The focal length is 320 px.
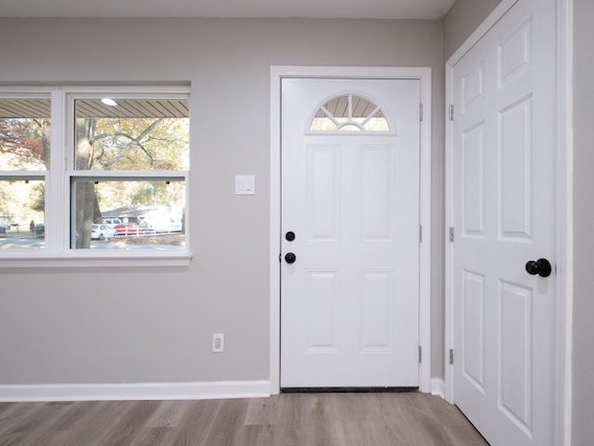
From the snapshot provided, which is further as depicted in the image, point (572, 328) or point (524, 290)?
point (524, 290)

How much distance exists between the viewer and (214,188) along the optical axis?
2077 mm

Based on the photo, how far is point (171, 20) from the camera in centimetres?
207

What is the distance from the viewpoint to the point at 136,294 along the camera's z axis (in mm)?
2076

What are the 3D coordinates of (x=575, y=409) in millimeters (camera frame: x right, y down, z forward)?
(983, 659, 1087)

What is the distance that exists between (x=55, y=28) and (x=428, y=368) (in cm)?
327

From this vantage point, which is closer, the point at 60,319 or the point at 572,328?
the point at 572,328

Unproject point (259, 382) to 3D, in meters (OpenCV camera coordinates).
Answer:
(-0.24, 1.04, 2.05)

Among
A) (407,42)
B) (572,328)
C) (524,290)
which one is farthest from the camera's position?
(407,42)

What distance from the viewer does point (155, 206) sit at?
218cm

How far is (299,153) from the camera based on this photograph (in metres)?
2.06

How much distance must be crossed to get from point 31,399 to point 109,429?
720 millimetres

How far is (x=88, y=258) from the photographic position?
2.05 meters

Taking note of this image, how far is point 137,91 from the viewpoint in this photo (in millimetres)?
2165

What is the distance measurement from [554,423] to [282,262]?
4.88ft

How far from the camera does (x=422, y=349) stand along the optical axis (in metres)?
2.04

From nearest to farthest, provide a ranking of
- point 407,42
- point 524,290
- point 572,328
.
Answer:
point 572,328, point 524,290, point 407,42

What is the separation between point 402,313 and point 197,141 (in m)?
1.75

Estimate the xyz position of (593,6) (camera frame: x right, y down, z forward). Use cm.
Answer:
(97, -70, 100)

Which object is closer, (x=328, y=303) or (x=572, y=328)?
(x=572, y=328)

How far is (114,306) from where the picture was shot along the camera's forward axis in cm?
208

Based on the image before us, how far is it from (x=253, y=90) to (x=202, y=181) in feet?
2.24

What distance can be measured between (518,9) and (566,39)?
0.36 metres
